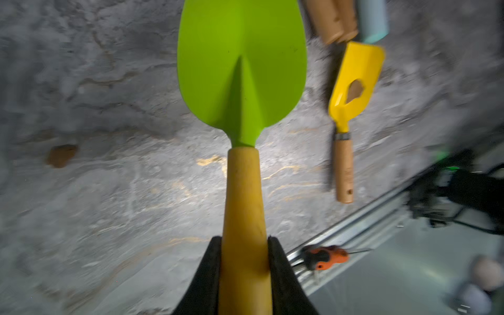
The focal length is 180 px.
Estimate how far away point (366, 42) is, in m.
0.216
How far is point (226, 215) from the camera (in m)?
0.081
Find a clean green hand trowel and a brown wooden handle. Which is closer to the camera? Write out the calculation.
Clean green hand trowel: pixel (242, 51), depth: about 9.5 cm
Brown wooden handle: pixel (344, 152), depth: about 23.6 cm
Depths: 9.5 < 23.6
Closer to the camera: clean green hand trowel
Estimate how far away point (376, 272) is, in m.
0.346
